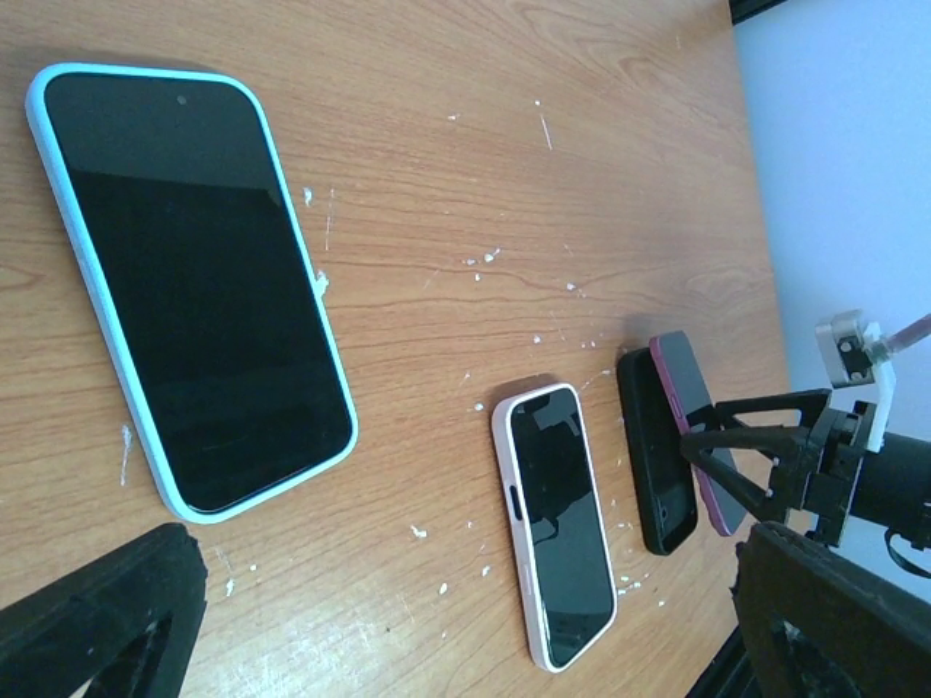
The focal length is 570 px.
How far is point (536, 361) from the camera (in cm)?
34.4
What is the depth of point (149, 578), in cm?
8.0
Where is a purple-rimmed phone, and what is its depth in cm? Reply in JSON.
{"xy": [671, 349], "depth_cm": 42.1}
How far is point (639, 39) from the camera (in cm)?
51.4
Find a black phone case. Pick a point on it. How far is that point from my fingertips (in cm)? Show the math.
Where the fingertips would meet: pixel (468, 559), depth ≈ 9.5 cm
Black phone case: pixel (664, 486), depth ≈ 42.6 cm
Ahead = object depth - fingertip depth = 42.6 - 9.5 = 33.1 cm
Right of the fingertips ≈ 15.1 cm
Down from the fingertips ≈ 6.7 cm
Distance = √(ahead² + right² + down²) = √(33.1² + 15.1² + 6.7²) = 37.0 cm
